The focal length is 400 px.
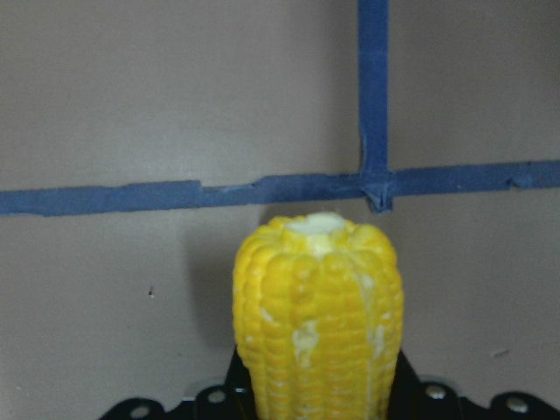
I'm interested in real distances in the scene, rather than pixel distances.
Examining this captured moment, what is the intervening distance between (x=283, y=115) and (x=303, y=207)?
0.114ft

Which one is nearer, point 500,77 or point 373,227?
point 373,227

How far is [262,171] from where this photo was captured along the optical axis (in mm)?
149

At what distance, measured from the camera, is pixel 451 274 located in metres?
0.161

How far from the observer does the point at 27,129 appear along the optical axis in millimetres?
143

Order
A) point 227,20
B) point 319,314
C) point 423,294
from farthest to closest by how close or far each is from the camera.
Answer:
point 423,294, point 227,20, point 319,314

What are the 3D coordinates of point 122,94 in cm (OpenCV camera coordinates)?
(-5.6, -4.0, 14.1)

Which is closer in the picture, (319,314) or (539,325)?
(319,314)

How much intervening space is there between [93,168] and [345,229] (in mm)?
95

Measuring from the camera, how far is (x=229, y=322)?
163 mm

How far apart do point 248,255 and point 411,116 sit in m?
0.079

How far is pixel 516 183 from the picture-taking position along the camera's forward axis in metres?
0.153

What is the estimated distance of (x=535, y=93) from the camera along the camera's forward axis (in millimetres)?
145

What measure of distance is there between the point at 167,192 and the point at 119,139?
0.025m

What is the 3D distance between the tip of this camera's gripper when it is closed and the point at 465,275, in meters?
0.068

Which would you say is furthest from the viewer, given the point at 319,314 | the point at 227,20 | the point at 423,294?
the point at 423,294

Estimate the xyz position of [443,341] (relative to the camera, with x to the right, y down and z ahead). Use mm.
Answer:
(66, 55, 168)

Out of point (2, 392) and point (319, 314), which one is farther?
point (2, 392)

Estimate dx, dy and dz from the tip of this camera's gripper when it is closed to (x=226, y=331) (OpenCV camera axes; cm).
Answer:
(-3.5, -0.9, 0.3)

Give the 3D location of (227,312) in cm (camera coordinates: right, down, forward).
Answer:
(-2.2, 4.1, 16.2)

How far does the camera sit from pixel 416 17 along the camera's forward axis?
13.8 centimetres

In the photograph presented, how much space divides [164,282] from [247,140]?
0.064m

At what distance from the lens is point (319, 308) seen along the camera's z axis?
10.0cm

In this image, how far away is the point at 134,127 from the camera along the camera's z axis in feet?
0.472

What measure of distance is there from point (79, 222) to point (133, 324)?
0.149 ft

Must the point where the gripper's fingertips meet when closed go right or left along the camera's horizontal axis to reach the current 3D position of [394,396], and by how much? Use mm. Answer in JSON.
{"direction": "right", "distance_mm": 21}
